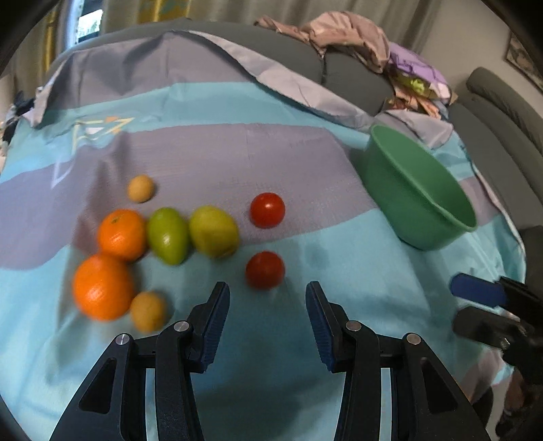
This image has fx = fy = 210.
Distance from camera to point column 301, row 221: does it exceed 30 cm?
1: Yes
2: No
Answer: 2
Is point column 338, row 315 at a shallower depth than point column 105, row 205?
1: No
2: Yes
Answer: 2
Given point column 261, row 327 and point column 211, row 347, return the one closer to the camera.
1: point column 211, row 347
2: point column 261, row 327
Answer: 1
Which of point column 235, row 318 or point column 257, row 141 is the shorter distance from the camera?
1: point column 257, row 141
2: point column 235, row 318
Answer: 2
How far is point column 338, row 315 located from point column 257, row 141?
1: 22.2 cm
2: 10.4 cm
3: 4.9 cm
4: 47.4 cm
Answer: 1
